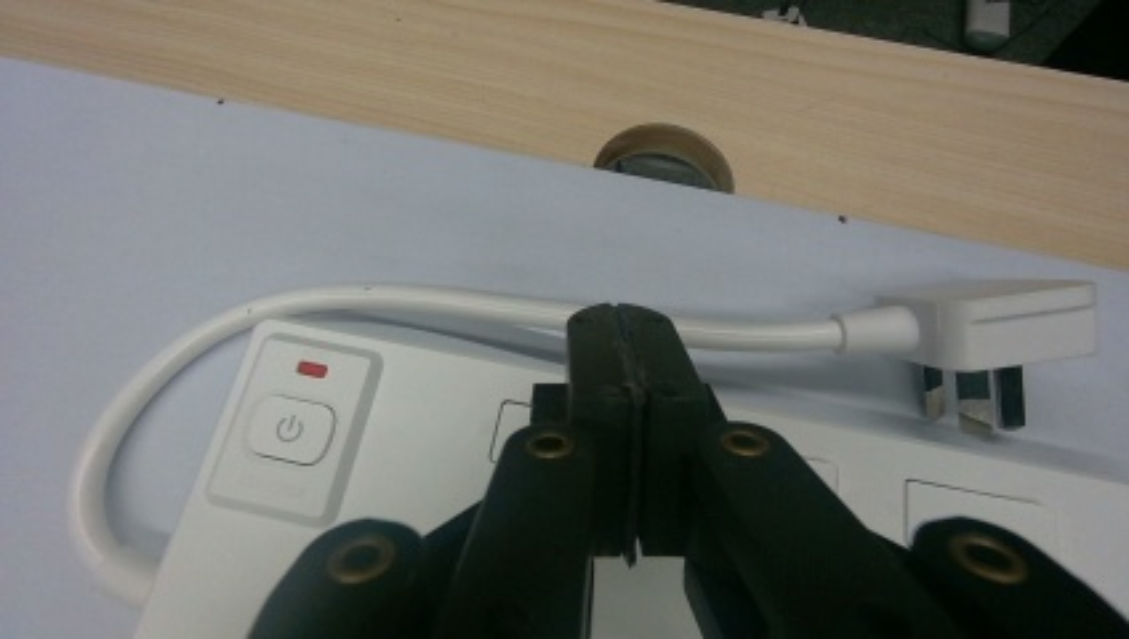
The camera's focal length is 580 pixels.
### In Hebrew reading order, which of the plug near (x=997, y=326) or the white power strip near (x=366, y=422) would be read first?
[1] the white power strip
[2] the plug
2

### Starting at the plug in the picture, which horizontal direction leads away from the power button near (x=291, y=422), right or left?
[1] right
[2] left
1

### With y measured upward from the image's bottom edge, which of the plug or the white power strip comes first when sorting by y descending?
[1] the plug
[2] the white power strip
1

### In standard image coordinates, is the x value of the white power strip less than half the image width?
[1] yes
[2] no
1

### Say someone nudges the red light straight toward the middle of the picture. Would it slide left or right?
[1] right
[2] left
1

